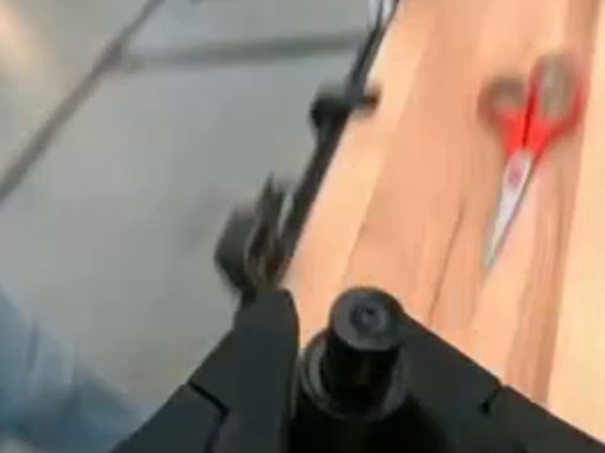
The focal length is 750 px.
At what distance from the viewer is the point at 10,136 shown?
2568mm

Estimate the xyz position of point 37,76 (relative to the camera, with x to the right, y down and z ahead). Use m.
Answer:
(-1.050, -0.594, 2.830)

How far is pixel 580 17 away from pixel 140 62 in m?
2.20

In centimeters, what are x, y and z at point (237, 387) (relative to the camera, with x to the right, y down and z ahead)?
(-0.7, 1.6, 7.4)

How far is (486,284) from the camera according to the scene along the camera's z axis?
1.535 feet

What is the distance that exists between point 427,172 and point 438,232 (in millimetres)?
61

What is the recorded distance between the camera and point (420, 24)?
0.69 m

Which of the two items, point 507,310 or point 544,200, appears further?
point 544,200

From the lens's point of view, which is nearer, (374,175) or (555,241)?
(555,241)

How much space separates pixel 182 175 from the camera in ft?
6.79

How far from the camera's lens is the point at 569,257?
0.46 metres

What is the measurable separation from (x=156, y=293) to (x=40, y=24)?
1948mm

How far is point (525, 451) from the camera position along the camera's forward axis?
6.4cm

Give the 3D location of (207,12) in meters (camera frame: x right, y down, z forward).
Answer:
(-0.356, -0.793, 2.690)

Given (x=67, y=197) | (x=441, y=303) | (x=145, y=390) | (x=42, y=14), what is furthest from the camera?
(x=42, y=14)

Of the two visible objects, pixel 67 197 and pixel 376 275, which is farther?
pixel 67 197

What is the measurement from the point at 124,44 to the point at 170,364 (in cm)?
157.2

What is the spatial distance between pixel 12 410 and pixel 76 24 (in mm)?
2548

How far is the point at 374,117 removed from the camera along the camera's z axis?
2.013ft

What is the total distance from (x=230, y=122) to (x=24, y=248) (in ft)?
2.30

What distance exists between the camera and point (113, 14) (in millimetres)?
2986

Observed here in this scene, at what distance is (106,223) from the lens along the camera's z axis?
2031 millimetres

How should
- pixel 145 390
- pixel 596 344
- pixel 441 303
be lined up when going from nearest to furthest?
pixel 596 344, pixel 441 303, pixel 145 390
